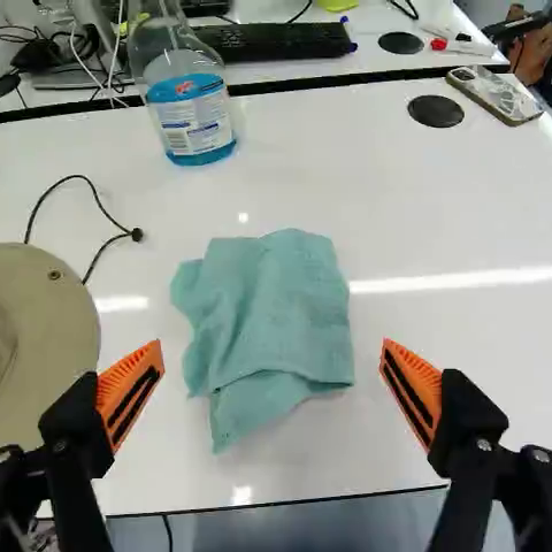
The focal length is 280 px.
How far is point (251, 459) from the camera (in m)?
0.245
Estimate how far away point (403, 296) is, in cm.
31.1
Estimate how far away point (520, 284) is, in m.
0.311
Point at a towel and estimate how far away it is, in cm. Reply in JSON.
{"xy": [269, 322], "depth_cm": 25.0}
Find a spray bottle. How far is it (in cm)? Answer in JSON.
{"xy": [188, 104], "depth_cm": 34.5}
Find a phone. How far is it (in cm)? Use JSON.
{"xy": [496, 94], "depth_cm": 45.6}
